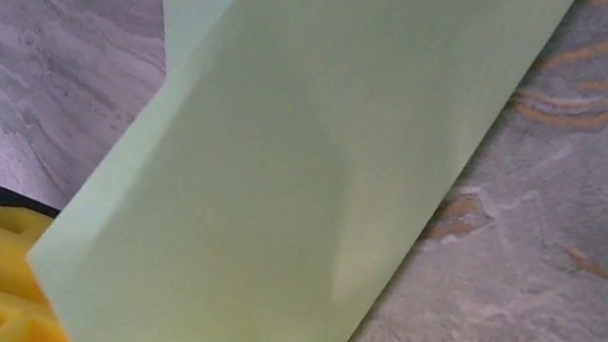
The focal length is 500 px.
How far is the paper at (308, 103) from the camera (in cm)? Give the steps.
True span ≈ 4.0 cm
Opposite edges: (211, 28), (437, 205)
Apparent span = sqrt((437 - 211)^2 + (205 - 28)^2) = 287 px
Depth = focal length * true span / apparent span = 500 * 4.0 / 287 = 7.0 cm
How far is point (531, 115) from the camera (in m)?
0.063
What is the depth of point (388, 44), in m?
0.063
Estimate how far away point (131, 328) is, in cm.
8.4
